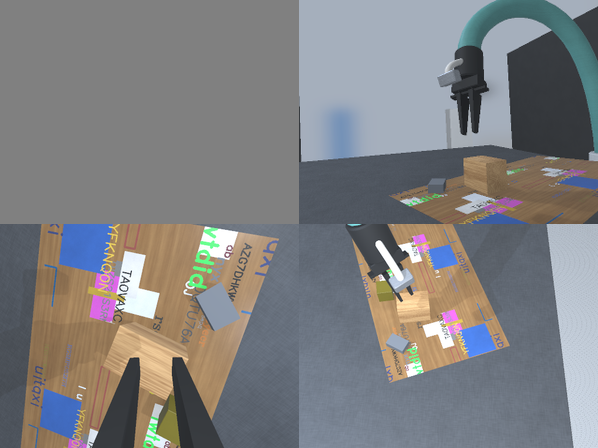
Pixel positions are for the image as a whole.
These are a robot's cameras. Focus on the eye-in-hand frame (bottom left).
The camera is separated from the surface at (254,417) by 214 millimetres.
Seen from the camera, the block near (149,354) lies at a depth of 166 millimetres.
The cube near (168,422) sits 195 millimetres from the camera.
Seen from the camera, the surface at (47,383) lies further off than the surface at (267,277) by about 85 millimetres.
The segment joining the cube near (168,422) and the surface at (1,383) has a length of 318 millimetres.
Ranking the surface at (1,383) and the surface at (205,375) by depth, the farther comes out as the surface at (1,383).
